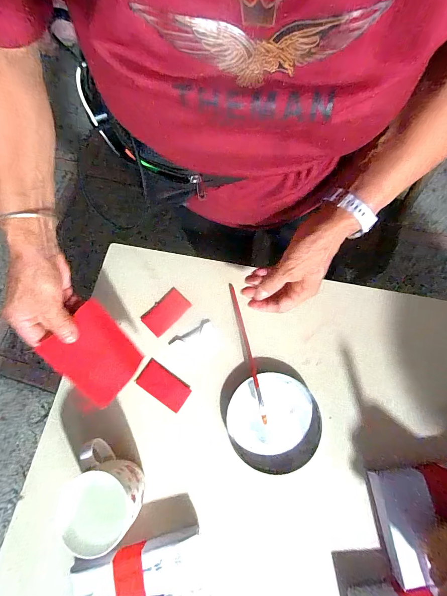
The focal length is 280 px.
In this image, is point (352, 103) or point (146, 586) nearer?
point (352, 103)

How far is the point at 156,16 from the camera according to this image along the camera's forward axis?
0.186m

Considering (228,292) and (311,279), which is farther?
(228,292)

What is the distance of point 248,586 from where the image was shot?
13.49 inches

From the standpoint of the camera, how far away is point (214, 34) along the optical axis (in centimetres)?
19.4

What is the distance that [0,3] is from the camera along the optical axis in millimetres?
204

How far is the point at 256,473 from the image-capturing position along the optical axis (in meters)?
0.371

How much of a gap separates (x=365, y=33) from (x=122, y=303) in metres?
0.424

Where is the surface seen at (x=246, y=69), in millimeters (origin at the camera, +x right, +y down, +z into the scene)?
(17, -169, 208)

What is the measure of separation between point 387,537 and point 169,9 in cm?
54.8

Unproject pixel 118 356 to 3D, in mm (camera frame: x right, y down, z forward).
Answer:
(-140, 78, 375)

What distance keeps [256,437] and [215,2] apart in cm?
44.1

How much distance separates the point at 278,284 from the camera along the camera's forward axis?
34.2 centimetres

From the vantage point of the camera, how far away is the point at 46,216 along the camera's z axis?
1.068 ft

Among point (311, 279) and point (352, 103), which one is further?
point (311, 279)

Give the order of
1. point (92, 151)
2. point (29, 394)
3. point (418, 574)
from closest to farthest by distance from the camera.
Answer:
1. point (418, 574)
2. point (92, 151)
3. point (29, 394)

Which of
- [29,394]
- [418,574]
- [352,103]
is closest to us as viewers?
[352,103]

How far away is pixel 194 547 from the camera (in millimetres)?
342

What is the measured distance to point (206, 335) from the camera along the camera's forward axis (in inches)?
17.18

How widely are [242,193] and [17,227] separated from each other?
9.97 inches

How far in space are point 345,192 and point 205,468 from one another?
39.1cm

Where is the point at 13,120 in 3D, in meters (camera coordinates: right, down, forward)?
(-0.214, -0.180, 0.286)

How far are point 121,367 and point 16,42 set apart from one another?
0.332 metres
